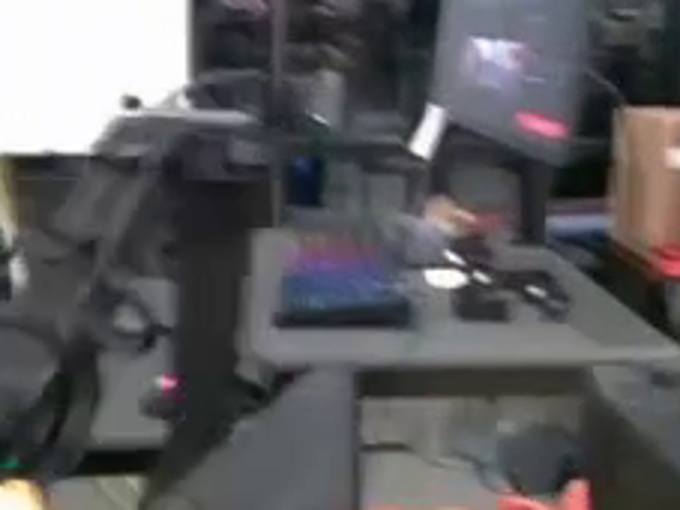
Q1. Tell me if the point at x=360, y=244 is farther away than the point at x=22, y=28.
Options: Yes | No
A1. No

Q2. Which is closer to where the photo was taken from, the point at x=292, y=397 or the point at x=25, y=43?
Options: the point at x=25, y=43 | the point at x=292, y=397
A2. the point at x=292, y=397

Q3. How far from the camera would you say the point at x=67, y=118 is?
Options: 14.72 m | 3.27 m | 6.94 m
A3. 3.27 m

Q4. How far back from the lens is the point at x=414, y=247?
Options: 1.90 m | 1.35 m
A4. 1.35 m

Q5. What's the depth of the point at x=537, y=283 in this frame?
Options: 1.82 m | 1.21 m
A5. 1.21 m

